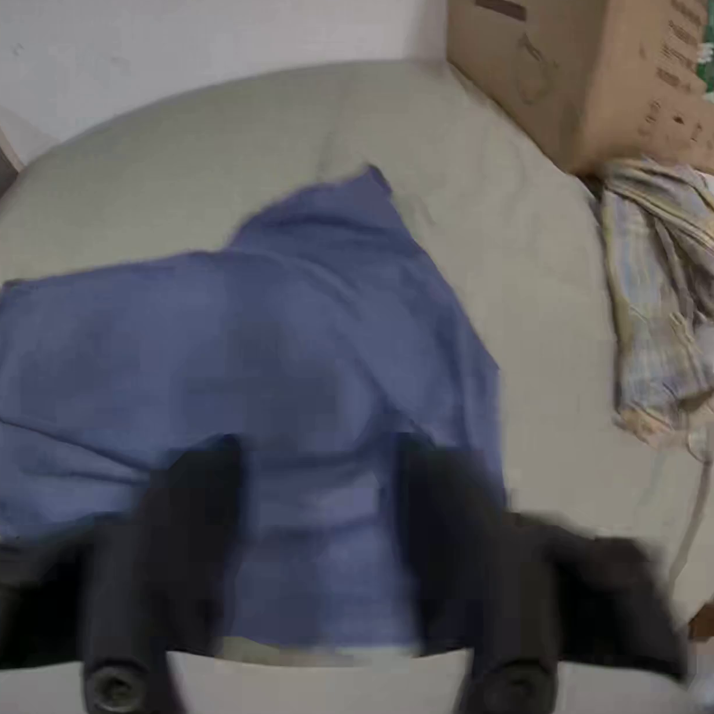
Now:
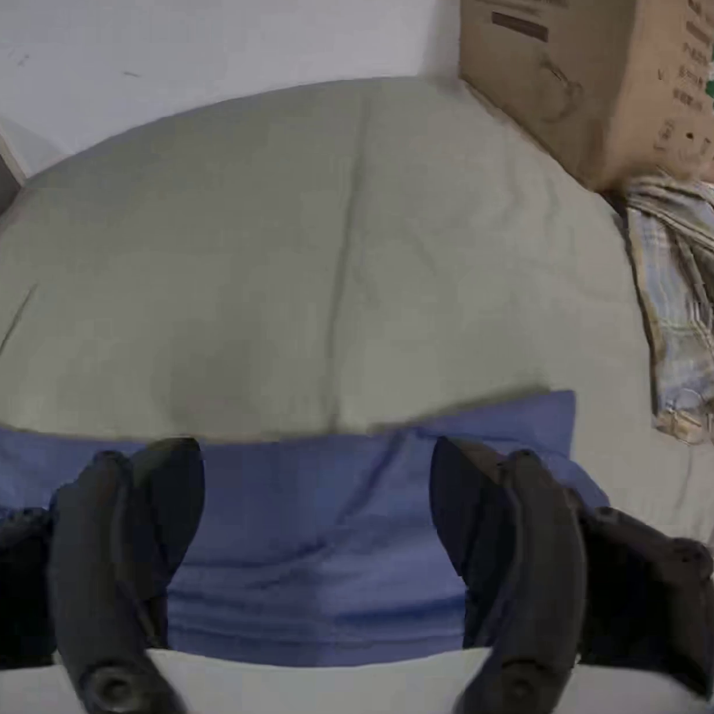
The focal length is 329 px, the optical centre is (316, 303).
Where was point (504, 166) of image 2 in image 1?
[477, 146]
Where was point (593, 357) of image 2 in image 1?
[550, 338]
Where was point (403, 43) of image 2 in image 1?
[388, 26]
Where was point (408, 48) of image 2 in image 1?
[394, 31]
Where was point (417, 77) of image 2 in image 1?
[403, 60]
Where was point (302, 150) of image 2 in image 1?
[277, 134]
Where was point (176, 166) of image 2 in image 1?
[159, 151]
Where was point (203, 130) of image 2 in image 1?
[187, 115]
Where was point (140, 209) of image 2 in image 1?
[123, 194]
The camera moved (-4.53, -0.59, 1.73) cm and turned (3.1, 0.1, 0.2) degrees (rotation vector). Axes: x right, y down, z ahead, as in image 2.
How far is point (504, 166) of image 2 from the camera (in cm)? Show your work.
In image 1: (477, 146)
Lens distortion: too large to triangulate
Depth by eye ~ 43.4 cm
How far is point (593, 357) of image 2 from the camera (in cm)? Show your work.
In image 1: (550, 338)
Lens distortion: too large to triangulate
Depth by eye ~ 23.9 cm
